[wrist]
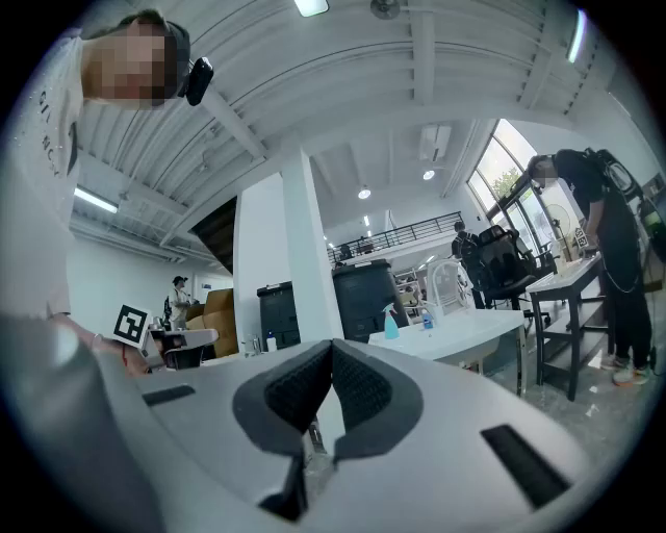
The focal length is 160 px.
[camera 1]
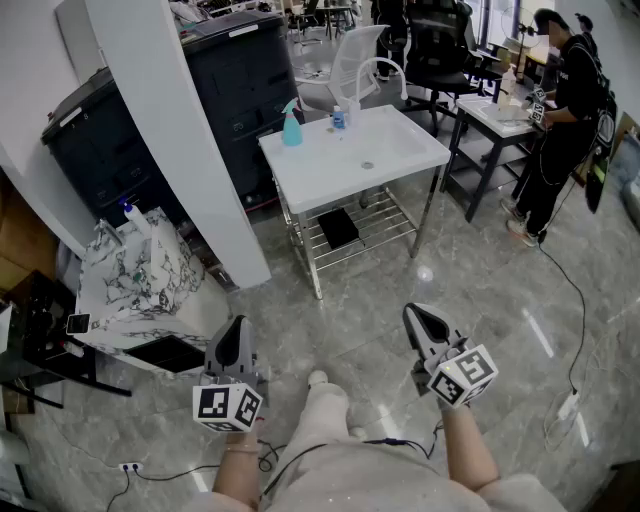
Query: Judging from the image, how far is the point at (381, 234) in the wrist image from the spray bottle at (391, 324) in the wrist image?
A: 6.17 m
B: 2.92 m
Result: A
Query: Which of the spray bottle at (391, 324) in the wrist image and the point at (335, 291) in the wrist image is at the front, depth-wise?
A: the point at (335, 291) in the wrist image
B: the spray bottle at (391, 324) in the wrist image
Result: B
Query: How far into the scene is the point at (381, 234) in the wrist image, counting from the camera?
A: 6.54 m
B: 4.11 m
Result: A
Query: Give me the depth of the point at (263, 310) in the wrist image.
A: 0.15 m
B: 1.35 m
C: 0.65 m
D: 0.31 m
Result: B
